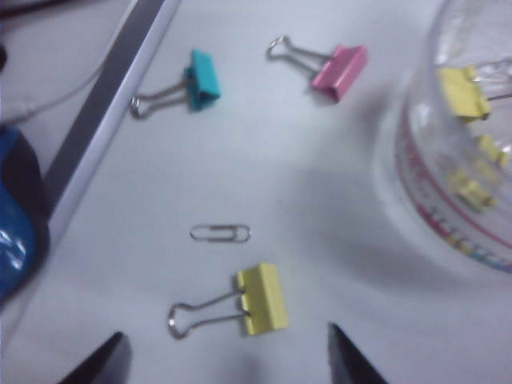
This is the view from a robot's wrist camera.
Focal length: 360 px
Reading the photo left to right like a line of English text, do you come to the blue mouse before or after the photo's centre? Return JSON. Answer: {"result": "before"}
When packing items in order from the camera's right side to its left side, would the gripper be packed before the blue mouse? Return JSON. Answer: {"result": "yes"}
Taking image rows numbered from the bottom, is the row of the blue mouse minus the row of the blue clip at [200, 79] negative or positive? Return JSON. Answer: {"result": "negative"}
